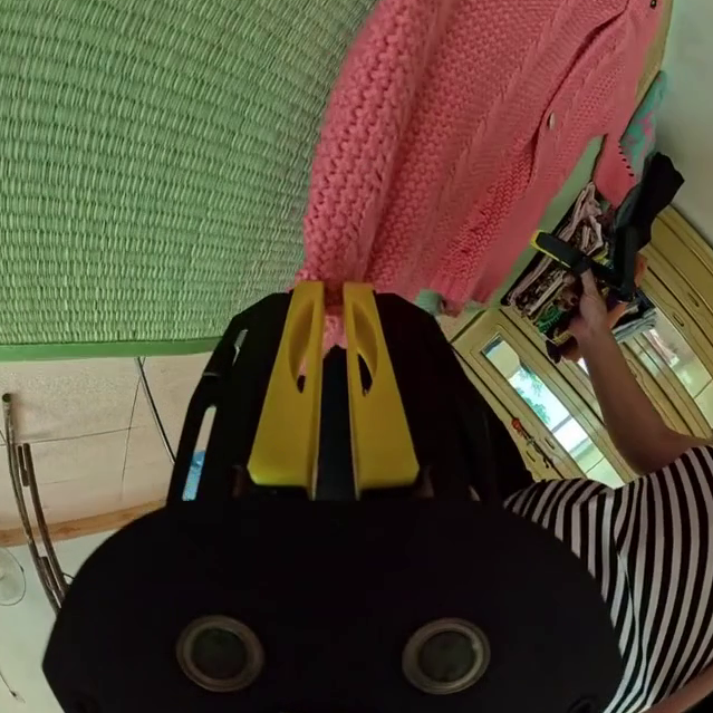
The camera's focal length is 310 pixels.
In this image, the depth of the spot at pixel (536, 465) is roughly 144.5 centimeters.
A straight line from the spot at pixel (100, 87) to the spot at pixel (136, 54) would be 1.6 centimeters long.
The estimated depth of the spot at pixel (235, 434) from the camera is 7.1 centimeters.
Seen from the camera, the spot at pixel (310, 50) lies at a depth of 8.5 centimeters.
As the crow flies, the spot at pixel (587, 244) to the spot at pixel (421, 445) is 79.2 centimeters.
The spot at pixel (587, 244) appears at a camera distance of 59.8 centimeters.
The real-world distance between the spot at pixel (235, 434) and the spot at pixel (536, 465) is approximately 175.7 centimeters.
